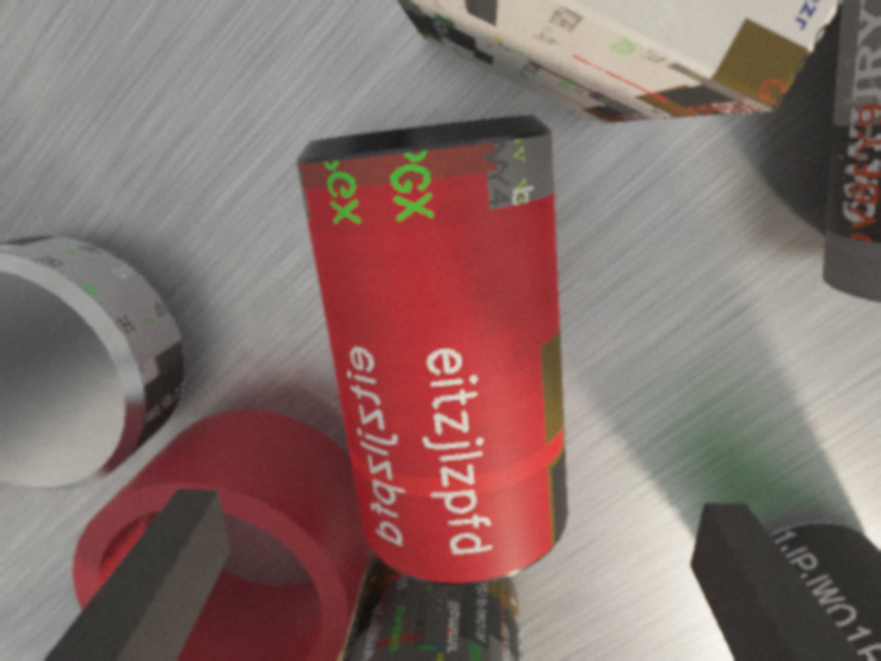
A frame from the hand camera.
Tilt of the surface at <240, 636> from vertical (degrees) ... 0°
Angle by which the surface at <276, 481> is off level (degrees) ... 90°
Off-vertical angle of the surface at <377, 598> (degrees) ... 0°
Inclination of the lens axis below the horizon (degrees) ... 70°
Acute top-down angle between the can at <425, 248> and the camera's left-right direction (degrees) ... 84°
